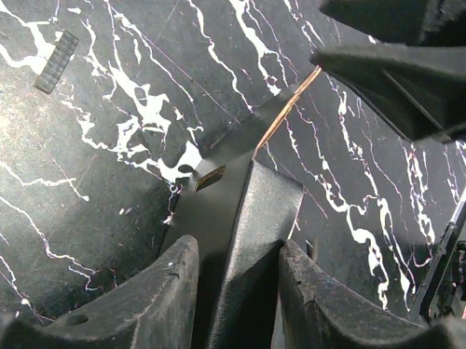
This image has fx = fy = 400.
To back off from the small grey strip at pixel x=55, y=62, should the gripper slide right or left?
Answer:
Right.
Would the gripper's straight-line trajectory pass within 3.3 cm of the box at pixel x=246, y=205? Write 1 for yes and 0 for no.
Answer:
1
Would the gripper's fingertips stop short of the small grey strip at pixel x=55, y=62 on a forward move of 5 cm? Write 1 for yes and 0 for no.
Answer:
1
